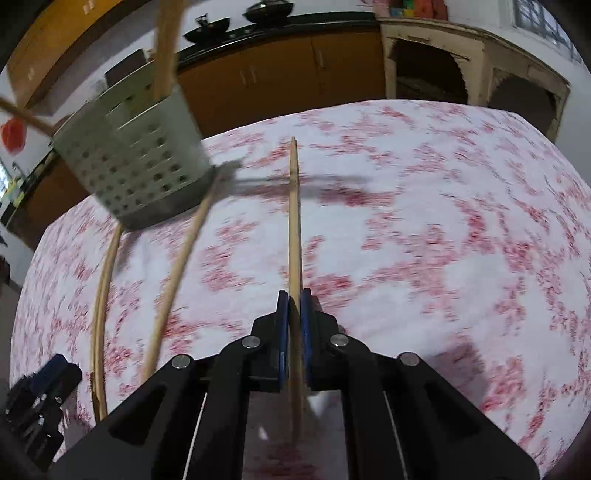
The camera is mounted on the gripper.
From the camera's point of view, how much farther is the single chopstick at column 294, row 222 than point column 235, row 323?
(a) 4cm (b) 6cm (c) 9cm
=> a
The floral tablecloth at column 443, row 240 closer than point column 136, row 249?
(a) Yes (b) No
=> a
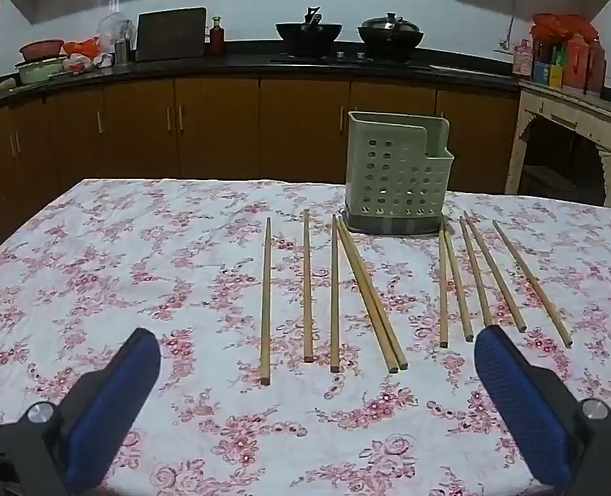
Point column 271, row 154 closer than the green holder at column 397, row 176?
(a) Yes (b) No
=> b
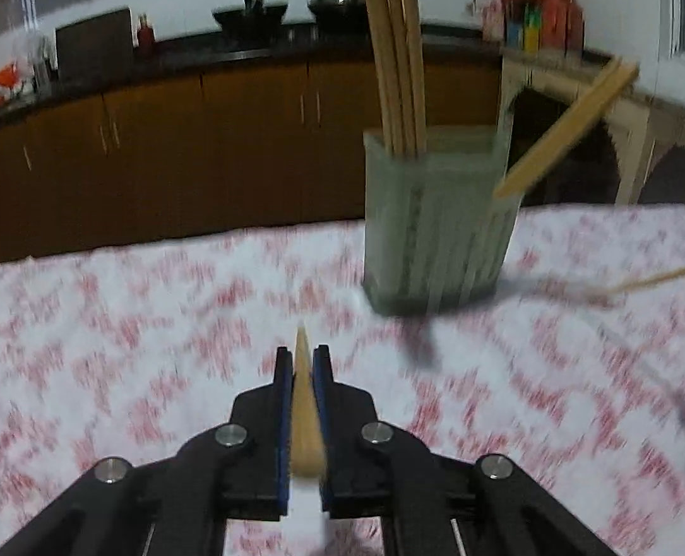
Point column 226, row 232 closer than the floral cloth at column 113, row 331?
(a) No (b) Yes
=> a
